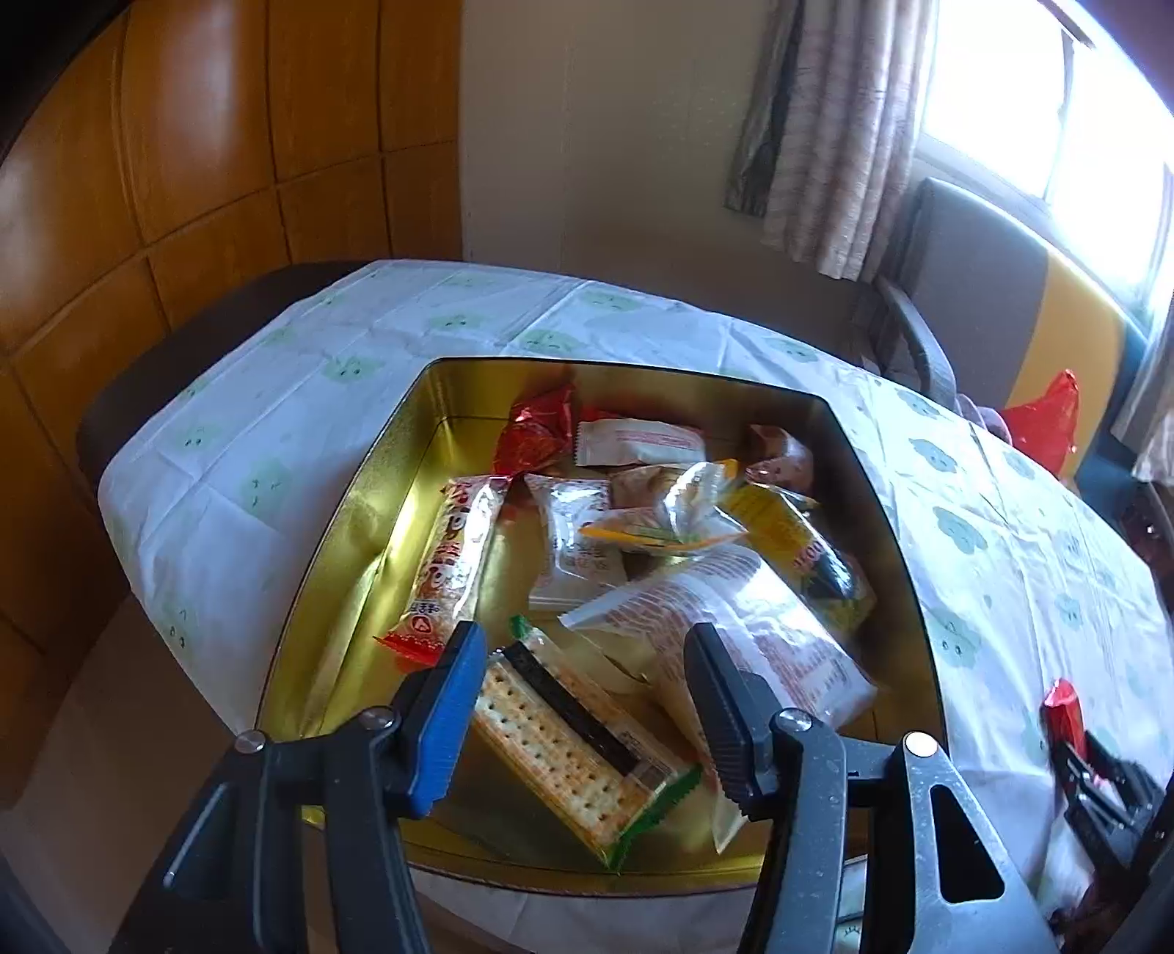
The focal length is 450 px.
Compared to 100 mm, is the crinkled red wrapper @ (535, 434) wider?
No
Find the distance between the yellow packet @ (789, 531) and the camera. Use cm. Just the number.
21.8
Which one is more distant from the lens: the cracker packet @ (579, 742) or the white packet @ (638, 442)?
white packet
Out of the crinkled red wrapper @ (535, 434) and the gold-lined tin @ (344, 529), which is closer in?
gold-lined tin
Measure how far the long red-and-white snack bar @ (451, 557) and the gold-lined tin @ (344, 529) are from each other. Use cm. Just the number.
5.8
